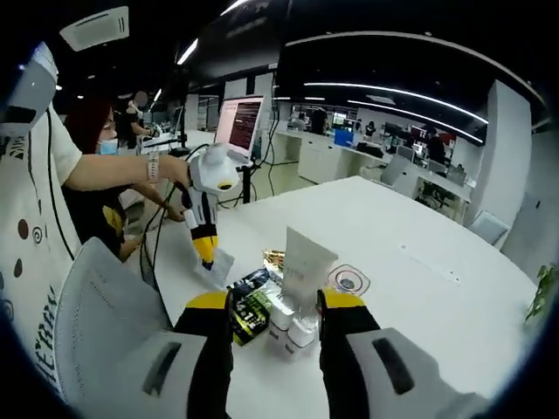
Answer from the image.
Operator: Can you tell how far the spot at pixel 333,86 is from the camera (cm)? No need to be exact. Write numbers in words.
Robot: Four hundred thirty-seven centimetres
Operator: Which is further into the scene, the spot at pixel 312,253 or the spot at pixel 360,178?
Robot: The spot at pixel 360,178
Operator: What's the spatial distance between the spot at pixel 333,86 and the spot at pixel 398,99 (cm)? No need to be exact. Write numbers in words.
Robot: Two hundred centimetres
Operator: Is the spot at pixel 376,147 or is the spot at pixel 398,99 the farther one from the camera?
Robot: The spot at pixel 398,99
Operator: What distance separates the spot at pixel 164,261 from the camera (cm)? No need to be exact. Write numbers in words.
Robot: Thirty-five centimetres
